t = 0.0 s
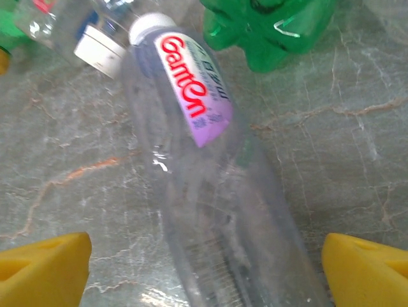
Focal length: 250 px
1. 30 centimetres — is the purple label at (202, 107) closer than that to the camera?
yep
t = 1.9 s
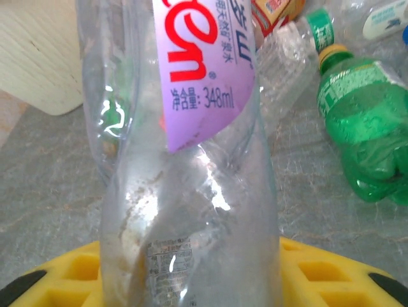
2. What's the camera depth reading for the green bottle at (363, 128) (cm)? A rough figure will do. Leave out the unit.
16
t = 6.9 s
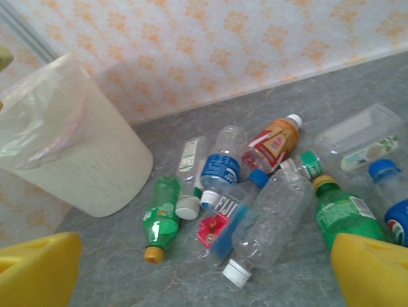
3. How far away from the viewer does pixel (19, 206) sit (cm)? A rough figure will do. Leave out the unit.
66
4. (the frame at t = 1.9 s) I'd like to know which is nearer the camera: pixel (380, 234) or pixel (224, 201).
pixel (224, 201)
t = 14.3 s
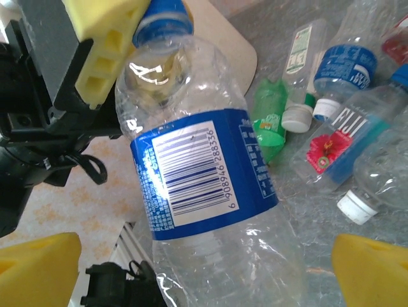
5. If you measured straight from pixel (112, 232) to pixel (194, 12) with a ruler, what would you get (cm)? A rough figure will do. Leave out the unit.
65
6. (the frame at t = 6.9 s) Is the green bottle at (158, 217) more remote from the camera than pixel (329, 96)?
nope
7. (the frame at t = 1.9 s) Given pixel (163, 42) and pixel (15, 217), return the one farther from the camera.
pixel (15, 217)
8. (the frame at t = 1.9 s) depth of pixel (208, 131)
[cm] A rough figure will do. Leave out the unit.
6
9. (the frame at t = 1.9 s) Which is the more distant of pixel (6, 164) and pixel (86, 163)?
pixel (6, 164)
